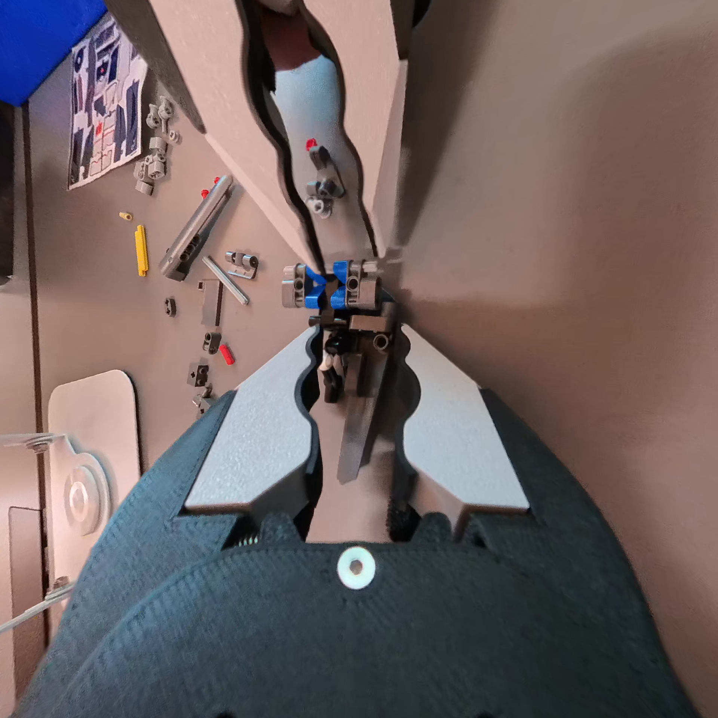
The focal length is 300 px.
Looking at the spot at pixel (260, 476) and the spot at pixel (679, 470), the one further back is the spot at pixel (679, 470).
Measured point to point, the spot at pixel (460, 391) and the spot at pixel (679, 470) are 8.8cm apart.
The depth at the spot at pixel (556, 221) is 12.4cm.
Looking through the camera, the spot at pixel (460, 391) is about 9.2cm away.
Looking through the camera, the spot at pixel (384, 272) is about 15.9cm away.
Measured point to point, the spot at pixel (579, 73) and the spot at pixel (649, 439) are 14.6cm apart.
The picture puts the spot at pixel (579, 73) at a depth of 12.2cm.
